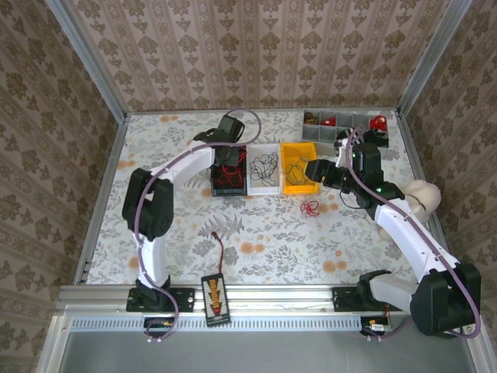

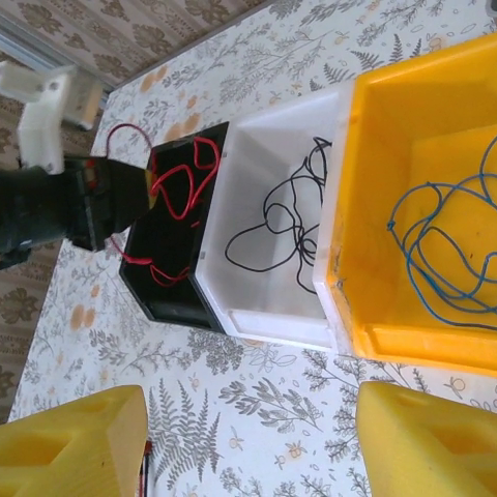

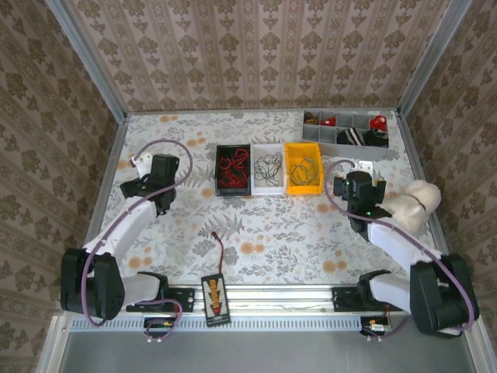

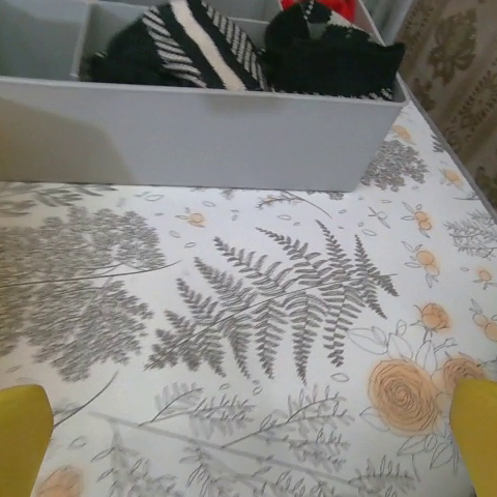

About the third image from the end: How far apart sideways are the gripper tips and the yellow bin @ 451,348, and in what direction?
11.0 cm to the right

